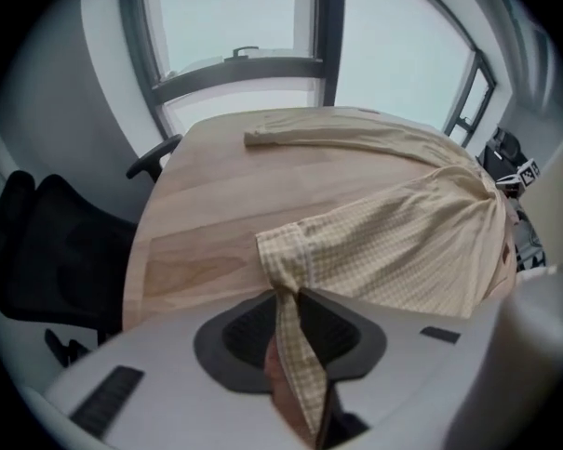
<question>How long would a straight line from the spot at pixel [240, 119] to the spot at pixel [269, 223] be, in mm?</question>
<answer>395 mm</answer>
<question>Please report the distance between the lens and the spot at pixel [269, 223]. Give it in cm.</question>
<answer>15.1 cm</answer>
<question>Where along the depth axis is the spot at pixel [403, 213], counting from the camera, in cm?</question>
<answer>13.8 cm</answer>
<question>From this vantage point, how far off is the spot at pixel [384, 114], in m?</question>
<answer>0.440 m</answer>
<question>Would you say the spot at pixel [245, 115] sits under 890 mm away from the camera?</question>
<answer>Yes</answer>
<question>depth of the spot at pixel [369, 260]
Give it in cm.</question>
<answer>12.2 cm</answer>
